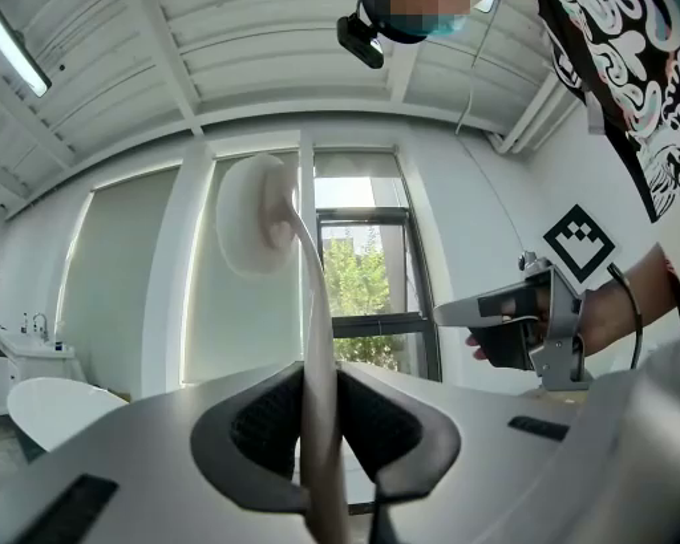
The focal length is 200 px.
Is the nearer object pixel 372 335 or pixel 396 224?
pixel 372 335

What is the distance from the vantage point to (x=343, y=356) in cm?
135.2

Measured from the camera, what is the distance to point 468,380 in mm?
1058

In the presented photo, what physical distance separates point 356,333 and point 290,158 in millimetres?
1514

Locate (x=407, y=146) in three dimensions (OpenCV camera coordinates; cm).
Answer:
(57.2, -103.5, 147.3)

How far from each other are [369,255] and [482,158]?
1.451m

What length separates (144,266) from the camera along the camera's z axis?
1.230m

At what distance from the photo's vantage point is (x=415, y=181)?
1445 millimetres

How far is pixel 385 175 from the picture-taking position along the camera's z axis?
161.5 centimetres

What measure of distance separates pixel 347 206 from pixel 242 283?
99.6 cm

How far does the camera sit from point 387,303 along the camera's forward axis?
4.888ft

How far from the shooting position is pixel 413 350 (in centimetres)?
138.1

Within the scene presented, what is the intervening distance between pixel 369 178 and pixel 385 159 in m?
0.261

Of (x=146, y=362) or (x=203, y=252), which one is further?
(x=203, y=252)

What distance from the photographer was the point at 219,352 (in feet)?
3.738

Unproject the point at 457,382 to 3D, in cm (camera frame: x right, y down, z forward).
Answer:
(75.0, 69.6, 109.5)

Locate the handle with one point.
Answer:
(318, 405)
